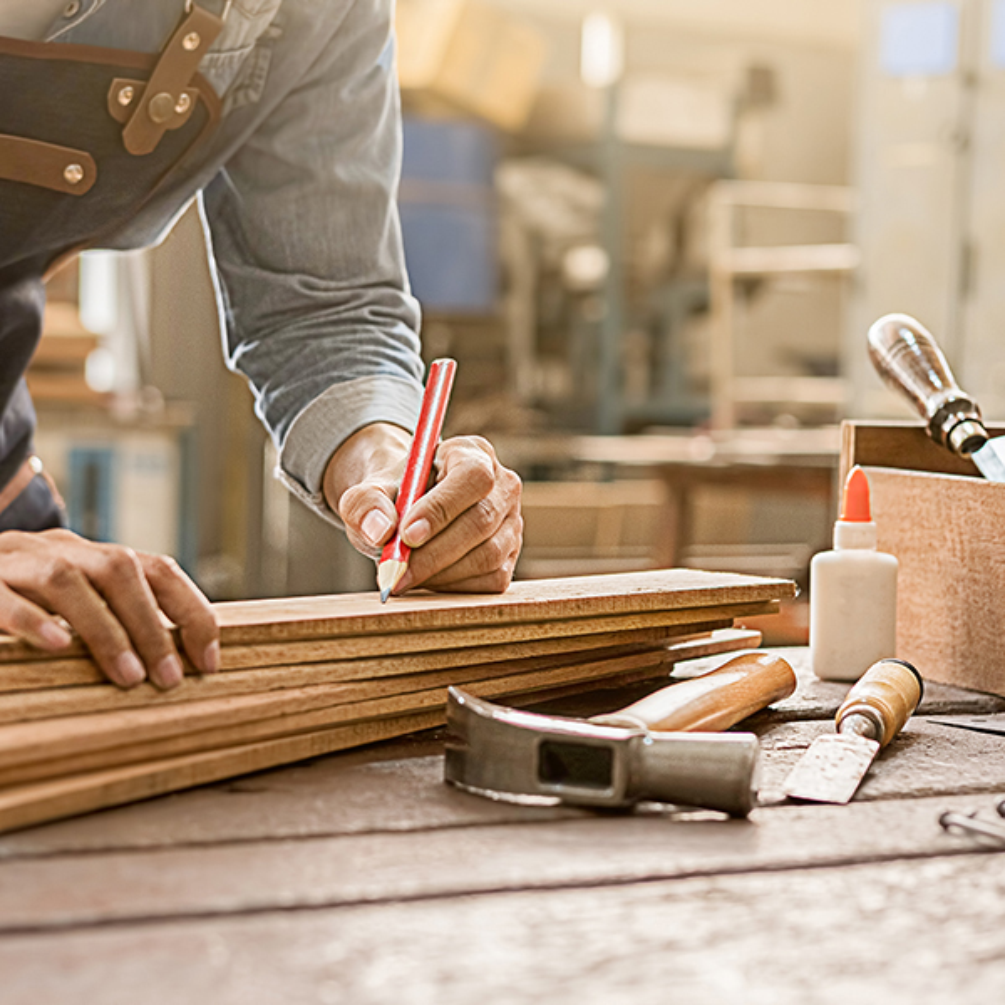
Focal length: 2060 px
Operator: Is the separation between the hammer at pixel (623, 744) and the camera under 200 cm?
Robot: Yes
